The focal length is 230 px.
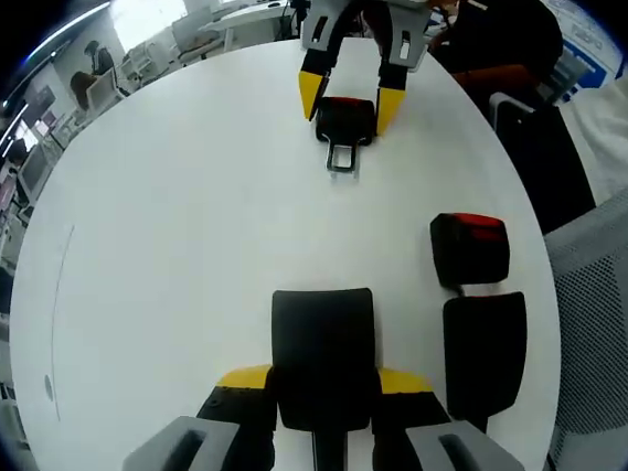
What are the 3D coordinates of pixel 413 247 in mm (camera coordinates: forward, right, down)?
(146, 66, 7)

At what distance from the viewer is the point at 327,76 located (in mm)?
170

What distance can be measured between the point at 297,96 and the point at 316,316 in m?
0.237

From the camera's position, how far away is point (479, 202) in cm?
15.8

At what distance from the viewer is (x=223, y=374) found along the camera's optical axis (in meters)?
0.119

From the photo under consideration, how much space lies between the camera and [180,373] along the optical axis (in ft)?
0.390

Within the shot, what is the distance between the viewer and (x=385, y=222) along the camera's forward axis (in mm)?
155

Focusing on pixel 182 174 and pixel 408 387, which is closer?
pixel 408 387

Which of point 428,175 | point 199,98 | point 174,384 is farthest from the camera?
point 199,98

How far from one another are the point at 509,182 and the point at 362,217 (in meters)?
0.164

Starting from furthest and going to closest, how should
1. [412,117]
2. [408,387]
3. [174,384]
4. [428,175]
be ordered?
1. [412,117]
2. [428,175]
3. [174,384]
4. [408,387]

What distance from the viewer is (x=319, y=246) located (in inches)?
5.94

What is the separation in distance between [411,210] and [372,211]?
0.096 ft

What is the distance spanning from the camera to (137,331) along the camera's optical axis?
132 mm

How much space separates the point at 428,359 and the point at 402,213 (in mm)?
100

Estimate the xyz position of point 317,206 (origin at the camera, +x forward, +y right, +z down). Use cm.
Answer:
(16.4, 0.2, -2.0)

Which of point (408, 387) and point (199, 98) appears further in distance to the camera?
point (199, 98)

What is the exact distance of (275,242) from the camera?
155mm

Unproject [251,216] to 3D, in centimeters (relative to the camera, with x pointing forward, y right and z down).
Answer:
(16.5, -4.5, -1.4)

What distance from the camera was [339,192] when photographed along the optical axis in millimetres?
168

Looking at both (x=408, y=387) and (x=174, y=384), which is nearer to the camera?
(x=408, y=387)

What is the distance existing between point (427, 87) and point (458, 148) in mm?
123

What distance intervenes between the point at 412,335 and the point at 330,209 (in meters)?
0.100
